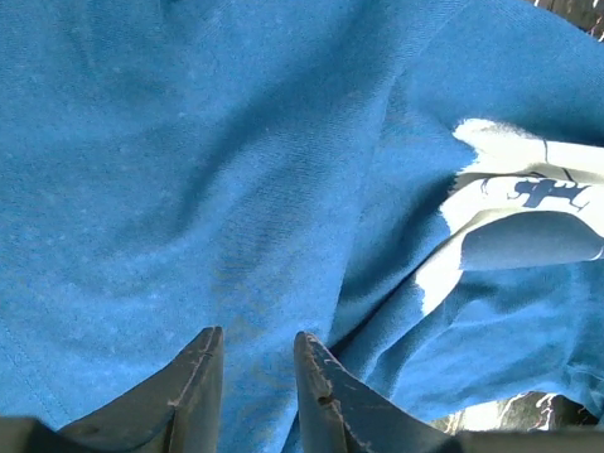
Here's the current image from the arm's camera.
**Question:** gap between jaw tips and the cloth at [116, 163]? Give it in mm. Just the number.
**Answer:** 85

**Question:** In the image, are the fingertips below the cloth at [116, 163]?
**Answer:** yes

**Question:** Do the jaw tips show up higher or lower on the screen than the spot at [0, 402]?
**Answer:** higher

